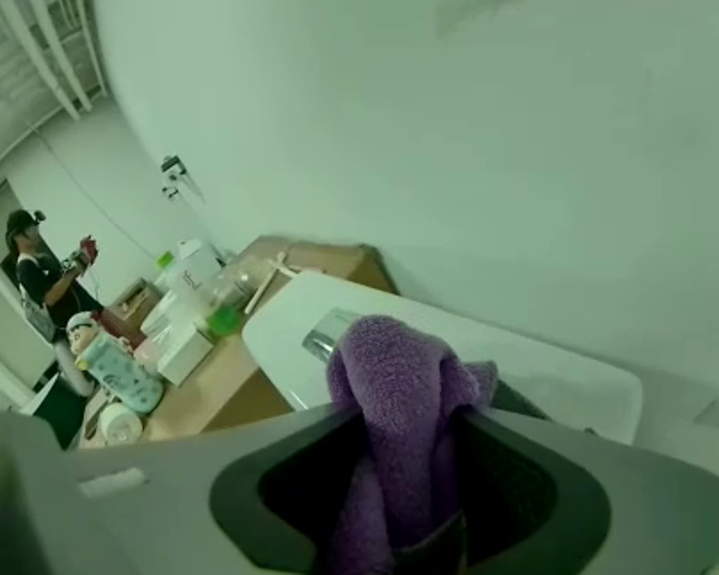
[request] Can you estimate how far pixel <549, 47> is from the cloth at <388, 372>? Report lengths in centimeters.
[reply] 22.6 centimeters
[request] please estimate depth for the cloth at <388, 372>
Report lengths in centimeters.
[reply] 8.8 centimeters
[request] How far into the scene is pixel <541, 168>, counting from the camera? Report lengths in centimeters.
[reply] 18.2 centimeters
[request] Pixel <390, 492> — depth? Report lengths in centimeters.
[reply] 8.0 centimeters
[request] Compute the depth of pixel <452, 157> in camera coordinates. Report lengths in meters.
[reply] 0.241 meters
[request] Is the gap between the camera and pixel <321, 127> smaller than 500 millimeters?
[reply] Yes
